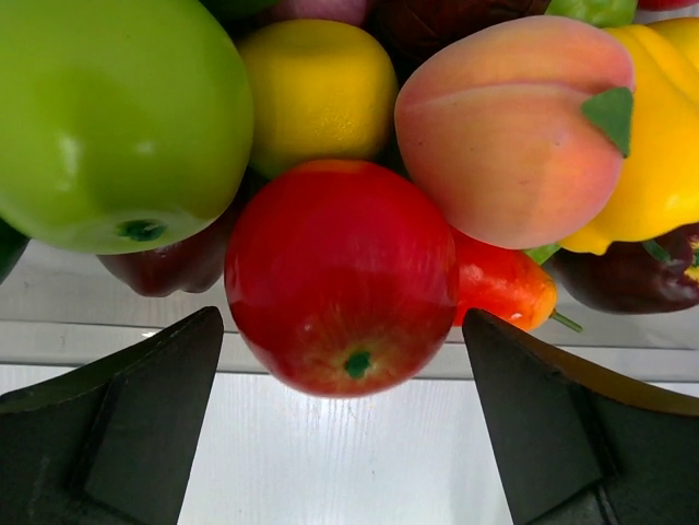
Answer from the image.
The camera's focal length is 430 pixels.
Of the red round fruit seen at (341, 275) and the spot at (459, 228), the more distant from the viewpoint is the spot at (459, 228).
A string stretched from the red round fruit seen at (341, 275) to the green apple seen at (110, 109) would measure 0.068 meters.
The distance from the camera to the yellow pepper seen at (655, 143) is 0.157 meters.
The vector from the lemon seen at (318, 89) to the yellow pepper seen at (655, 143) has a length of 0.126 meters.
